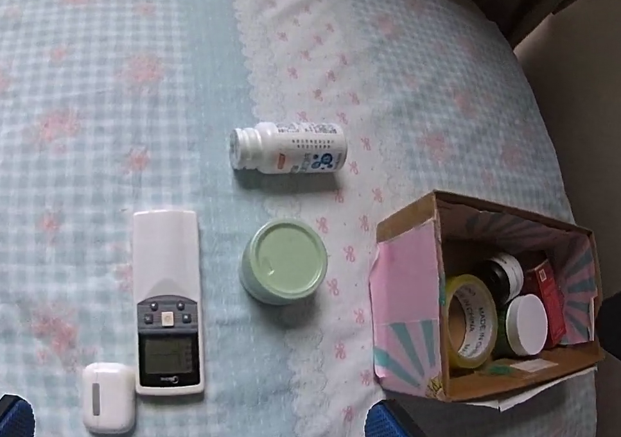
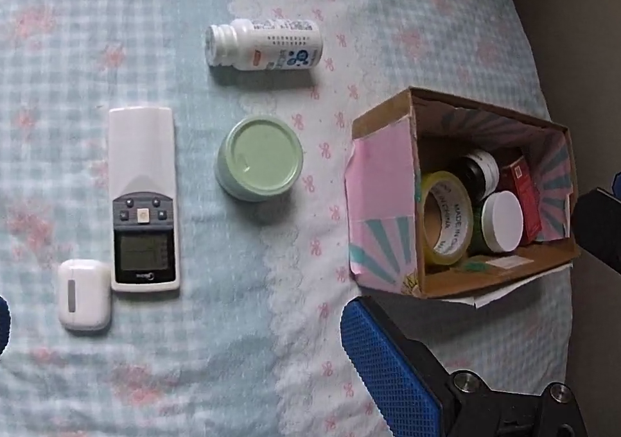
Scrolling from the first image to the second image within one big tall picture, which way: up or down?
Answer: down
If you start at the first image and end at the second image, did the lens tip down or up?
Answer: down
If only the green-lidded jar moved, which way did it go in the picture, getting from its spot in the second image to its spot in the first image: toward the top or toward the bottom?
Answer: toward the bottom
